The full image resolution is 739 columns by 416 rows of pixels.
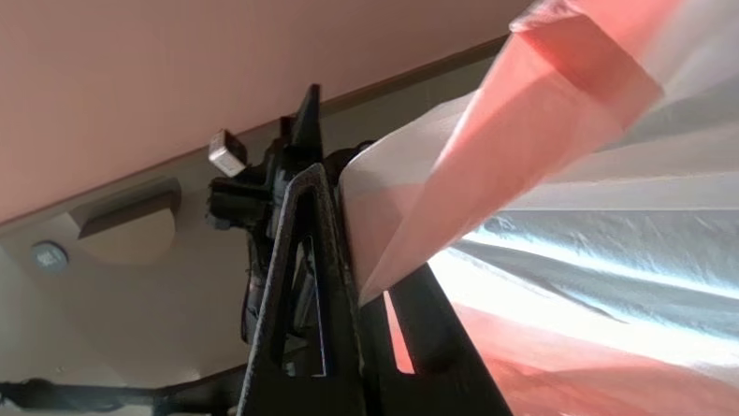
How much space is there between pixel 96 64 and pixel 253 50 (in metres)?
0.224

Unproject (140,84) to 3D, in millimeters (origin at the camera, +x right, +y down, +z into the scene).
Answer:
(-334, -180, 841)

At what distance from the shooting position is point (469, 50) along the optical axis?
0.893m

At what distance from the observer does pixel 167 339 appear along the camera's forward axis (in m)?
1.139

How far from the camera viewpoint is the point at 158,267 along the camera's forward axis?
1.036m

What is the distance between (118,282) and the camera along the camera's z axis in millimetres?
1044

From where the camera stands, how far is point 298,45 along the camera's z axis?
846 mm

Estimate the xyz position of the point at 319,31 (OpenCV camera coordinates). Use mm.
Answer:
(-75, -246, 841)

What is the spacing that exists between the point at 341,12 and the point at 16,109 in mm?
494

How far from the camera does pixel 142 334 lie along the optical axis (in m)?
1.124

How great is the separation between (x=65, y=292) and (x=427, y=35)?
0.762m

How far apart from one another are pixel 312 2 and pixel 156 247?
485 mm

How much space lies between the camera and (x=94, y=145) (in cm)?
88.7

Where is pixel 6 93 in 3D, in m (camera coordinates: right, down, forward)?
(-0.526, -0.167, 0.811)

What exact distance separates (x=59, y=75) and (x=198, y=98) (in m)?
0.200

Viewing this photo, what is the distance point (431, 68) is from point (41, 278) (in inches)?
29.68

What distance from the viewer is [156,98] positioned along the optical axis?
859mm

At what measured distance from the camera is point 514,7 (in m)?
0.871
